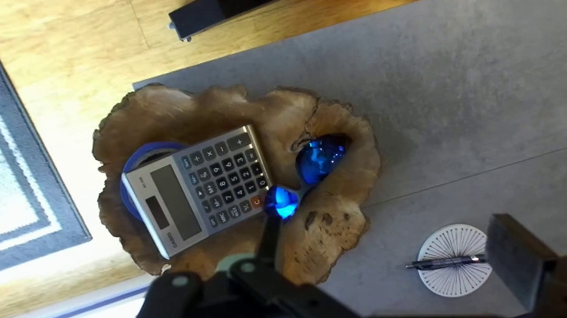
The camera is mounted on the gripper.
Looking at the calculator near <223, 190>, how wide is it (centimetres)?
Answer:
14.2 centimetres or so.
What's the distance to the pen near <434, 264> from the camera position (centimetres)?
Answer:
50.2 centimetres or so.
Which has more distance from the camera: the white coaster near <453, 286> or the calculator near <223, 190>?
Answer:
It would be the white coaster.
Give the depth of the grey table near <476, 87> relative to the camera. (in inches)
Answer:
Roughly 18.3 inches from the viewpoint.
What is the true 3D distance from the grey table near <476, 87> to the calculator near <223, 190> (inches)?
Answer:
About 13.0 inches.
